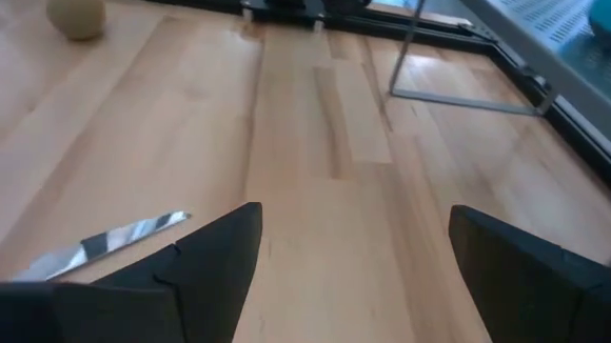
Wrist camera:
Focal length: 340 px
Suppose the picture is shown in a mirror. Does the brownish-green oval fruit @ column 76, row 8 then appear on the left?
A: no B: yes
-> A
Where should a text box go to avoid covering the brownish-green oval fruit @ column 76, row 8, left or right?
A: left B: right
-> B
